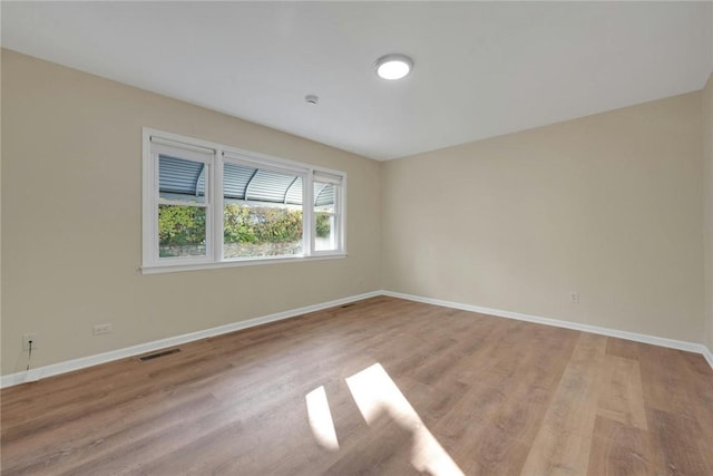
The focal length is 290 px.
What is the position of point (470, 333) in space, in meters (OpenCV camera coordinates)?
(1.36, 1.14, 3.47)

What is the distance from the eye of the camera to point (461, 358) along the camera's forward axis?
2.80 metres

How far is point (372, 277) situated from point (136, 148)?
401 cm

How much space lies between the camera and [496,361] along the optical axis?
2730 mm

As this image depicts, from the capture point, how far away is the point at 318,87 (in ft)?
9.36

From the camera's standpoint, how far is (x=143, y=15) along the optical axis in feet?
6.38

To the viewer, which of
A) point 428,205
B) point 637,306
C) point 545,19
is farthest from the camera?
point 428,205

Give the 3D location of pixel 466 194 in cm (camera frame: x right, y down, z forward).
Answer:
(172, -68, 456)

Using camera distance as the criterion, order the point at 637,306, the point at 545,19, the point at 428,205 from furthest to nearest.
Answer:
the point at 428,205
the point at 637,306
the point at 545,19

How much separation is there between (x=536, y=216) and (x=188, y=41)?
4232 mm

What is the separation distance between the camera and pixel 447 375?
246cm

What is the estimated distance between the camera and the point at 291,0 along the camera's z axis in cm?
181

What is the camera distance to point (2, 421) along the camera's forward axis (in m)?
1.85

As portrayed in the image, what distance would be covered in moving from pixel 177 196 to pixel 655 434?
4.37m

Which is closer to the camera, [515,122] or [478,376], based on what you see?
[478,376]

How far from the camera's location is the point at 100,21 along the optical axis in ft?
6.59

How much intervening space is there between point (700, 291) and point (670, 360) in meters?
0.82

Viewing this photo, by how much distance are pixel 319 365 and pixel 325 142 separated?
324 centimetres

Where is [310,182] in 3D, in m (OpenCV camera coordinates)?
(-0.71, -0.85, 4.46)

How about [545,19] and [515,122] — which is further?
[515,122]

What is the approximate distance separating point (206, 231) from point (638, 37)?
14.1 ft

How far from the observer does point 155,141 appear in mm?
3002

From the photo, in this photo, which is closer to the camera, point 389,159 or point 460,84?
point 460,84
